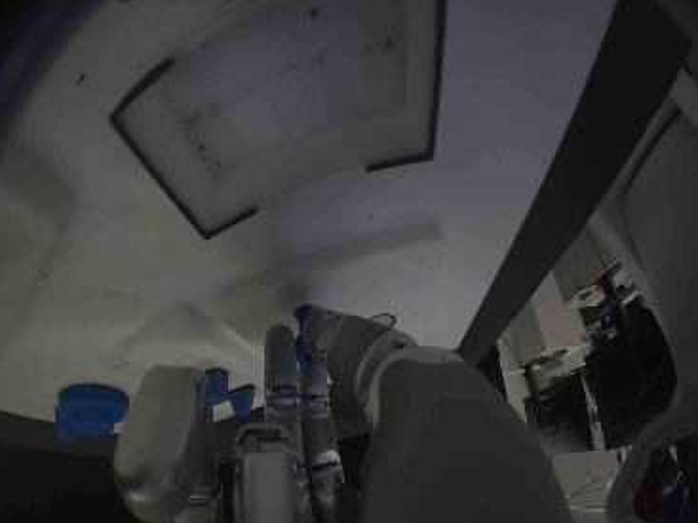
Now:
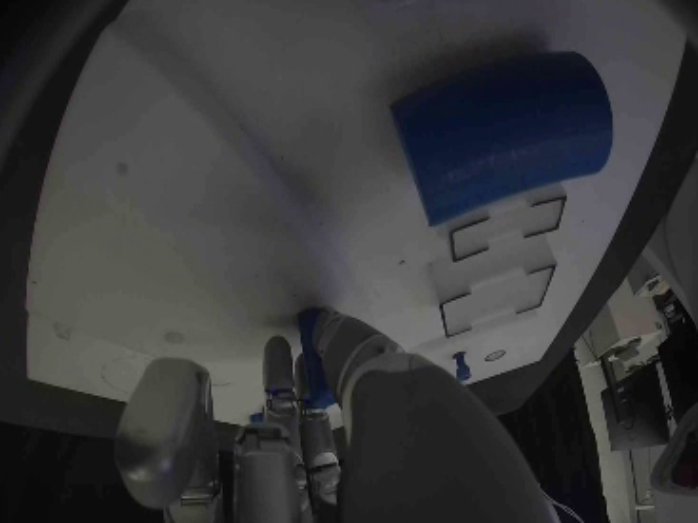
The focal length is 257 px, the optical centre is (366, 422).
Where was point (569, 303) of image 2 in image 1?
[502, 240]
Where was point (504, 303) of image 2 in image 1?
[333, 139]
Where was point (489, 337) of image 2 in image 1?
[355, 280]
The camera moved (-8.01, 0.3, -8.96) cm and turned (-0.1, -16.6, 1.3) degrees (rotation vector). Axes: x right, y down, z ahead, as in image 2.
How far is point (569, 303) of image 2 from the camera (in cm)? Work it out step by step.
In image 1: (502, 240)
Lens distortion: too large to triangulate
Depth ≈ 18.1 cm
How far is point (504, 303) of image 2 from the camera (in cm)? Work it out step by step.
In image 1: (333, 139)
Lens distortion: too large to triangulate
Depth ≈ 13.8 cm
